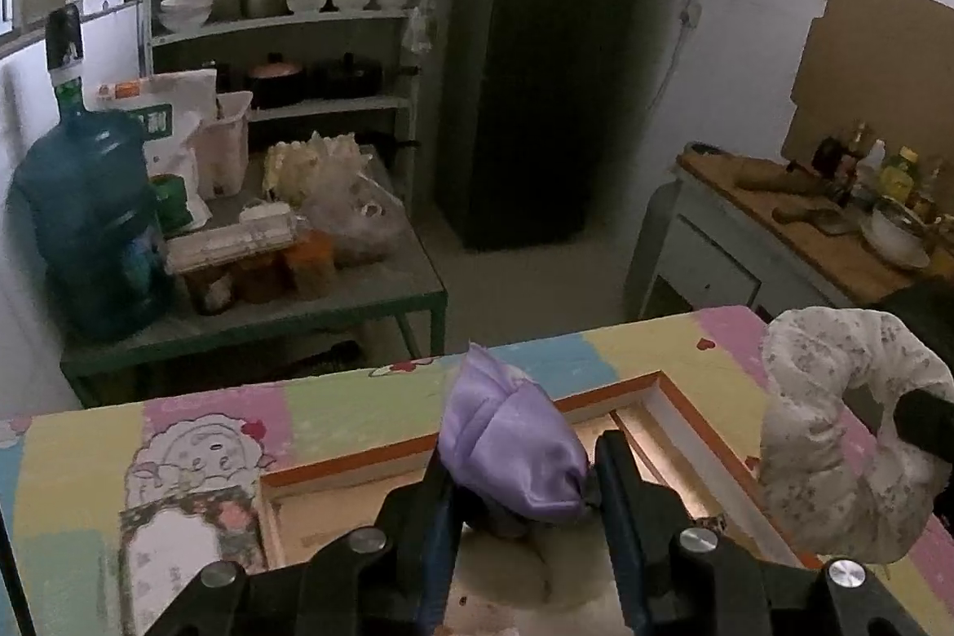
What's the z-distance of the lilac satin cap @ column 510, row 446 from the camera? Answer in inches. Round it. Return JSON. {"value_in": 4}
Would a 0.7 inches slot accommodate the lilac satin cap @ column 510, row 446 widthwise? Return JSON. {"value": false}
